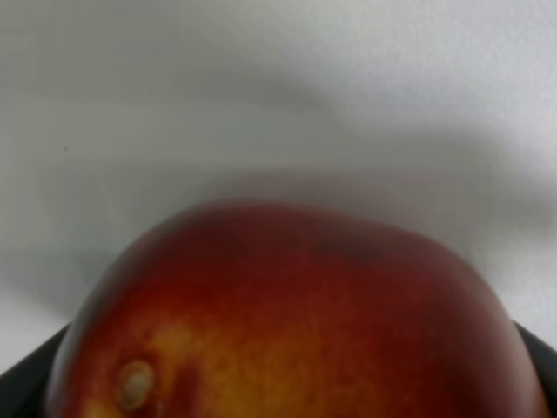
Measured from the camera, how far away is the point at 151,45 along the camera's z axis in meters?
0.095

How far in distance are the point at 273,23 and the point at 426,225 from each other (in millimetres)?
48

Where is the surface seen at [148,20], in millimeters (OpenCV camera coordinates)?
(-23, -34, 94)

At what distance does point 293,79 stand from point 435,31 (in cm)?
2.6

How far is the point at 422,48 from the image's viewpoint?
9.2cm

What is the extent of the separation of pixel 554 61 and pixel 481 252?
0.037 metres

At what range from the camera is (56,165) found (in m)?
0.105

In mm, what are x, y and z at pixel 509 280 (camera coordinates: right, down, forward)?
(47, 14, 107)

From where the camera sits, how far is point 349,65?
0.094 metres

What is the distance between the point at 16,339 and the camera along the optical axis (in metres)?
0.123

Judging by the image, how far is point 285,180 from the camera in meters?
0.103

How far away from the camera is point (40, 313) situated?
0.391 feet

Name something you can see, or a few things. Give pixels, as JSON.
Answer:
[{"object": "apple", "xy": [287, 323]}]

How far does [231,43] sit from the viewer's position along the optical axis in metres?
0.094
